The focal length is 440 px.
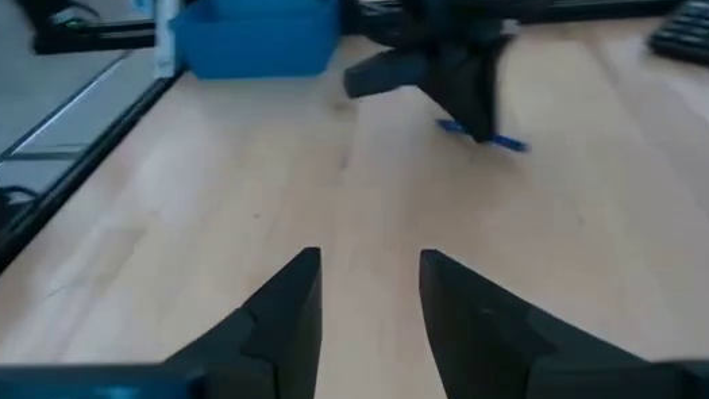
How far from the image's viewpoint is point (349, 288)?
0.259 metres

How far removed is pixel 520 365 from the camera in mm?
63

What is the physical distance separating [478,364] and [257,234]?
0.242 metres

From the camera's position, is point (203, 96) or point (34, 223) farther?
point (203, 96)

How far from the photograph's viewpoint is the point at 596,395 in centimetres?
4.9

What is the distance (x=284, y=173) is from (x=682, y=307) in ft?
0.880

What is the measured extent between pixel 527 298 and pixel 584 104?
0.230 m

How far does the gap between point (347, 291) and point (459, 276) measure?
17.4 cm

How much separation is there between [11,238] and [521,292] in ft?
1.147

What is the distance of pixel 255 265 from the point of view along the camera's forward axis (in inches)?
10.99

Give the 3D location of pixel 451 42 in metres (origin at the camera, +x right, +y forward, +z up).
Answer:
(0.066, 0.298, 0.106)

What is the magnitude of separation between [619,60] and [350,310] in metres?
0.398

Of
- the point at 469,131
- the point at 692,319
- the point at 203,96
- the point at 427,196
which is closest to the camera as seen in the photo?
the point at 692,319

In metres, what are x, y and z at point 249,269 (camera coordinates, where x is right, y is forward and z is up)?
(-0.067, 0.278, -0.045)

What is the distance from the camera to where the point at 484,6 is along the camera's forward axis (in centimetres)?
27.3

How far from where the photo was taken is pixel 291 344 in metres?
0.065

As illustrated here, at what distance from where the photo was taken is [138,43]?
0.613 metres

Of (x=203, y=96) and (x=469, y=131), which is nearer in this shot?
(x=469, y=131)

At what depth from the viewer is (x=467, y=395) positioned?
8.1 centimetres

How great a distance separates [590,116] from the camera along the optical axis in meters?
0.378

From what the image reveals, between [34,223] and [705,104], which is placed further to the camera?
[705,104]

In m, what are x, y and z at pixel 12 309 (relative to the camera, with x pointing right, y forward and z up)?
(-0.217, 0.267, -0.070)

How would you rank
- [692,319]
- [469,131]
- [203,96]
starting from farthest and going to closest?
[203,96], [469,131], [692,319]
